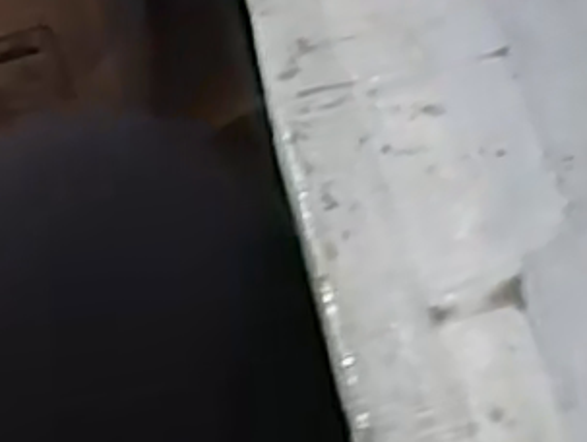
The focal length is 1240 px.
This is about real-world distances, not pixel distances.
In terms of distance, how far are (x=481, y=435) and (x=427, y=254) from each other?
5.2 centimetres

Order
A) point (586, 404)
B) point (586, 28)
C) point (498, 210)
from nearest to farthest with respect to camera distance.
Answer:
1. point (586, 404)
2. point (498, 210)
3. point (586, 28)

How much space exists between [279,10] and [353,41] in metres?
0.03

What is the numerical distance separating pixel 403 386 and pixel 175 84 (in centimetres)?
44.7

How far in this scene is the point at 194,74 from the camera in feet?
2.35

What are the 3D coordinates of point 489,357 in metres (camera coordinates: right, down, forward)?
(0.048, 0.034, 0.305)

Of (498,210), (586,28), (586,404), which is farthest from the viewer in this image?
(586,28)

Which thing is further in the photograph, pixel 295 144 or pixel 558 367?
pixel 295 144

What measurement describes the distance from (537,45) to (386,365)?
0.381 feet

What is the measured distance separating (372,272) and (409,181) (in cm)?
3.1

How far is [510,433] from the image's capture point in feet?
0.97

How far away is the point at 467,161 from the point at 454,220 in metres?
0.02

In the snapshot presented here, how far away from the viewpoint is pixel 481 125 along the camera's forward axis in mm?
348

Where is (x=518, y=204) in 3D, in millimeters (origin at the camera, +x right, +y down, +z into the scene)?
(61, -4, 332)

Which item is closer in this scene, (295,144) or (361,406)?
(361,406)

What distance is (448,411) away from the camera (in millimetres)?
299

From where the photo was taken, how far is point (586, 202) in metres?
0.33

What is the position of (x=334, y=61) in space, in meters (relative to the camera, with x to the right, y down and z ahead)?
(0.012, -0.048, 0.368)

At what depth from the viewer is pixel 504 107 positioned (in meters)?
0.35

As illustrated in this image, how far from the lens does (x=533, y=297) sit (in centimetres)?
31.5

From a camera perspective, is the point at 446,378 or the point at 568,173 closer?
the point at 446,378

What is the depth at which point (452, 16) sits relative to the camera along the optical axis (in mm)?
370

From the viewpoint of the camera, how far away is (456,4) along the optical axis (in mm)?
374
